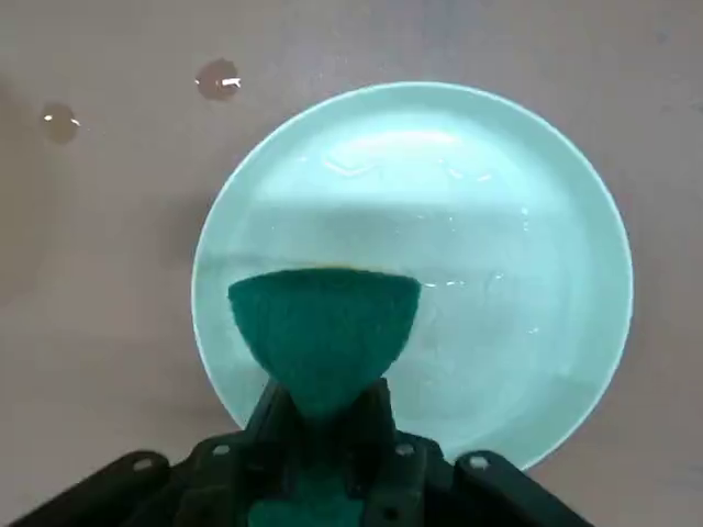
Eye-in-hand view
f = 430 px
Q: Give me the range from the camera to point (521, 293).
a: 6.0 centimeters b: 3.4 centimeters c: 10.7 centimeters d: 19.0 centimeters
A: d
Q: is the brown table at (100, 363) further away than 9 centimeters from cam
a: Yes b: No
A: a
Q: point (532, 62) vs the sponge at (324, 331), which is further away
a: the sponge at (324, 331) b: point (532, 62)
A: b
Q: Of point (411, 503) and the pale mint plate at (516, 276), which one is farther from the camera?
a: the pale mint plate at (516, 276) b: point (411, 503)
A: a
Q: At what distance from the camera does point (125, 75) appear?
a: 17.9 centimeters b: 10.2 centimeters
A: a
